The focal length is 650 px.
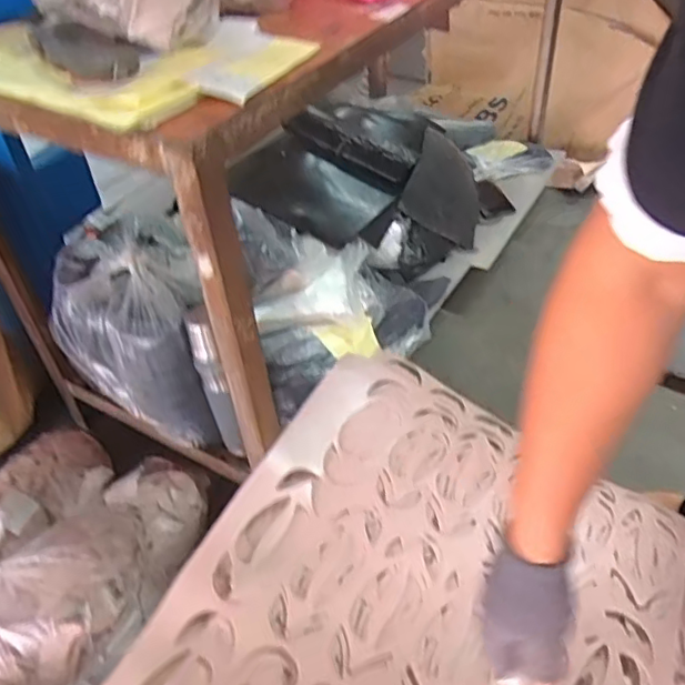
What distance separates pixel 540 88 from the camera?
1.631 meters

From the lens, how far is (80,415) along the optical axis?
1.252 meters

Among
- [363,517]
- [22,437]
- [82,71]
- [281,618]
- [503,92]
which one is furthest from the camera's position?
[503,92]

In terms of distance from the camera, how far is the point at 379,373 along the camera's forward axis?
1068 millimetres

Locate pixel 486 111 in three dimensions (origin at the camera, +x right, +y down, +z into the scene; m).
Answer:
(0.445, -0.712, 1.942)

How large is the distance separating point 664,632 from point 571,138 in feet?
4.265

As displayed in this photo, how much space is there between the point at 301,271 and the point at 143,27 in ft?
1.503

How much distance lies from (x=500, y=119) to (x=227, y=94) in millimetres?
1391

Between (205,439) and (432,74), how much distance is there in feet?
5.252

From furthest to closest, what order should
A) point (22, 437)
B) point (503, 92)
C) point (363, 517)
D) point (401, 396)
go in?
point (503, 92), point (22, 437), point (401, 396), point (363, 517)

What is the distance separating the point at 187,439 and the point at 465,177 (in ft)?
2.773

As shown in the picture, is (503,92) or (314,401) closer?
(314,401)

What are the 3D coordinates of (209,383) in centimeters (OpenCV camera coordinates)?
(-19.4, 5.8, 95.8)

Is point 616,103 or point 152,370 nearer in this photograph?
point 152,370

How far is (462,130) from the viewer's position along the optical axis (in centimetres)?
159.5

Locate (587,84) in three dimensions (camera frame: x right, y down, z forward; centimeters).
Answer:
(63.2, -66.4, 161.3)

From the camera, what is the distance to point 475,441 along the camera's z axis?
3.227 feet

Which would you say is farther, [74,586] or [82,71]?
[74,586]

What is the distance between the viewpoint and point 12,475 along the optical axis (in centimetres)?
109.0

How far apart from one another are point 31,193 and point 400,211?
2.235 feet

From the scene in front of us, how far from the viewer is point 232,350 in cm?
80.1

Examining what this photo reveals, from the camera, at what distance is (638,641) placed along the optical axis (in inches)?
29.94

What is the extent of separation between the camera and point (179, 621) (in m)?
0.811
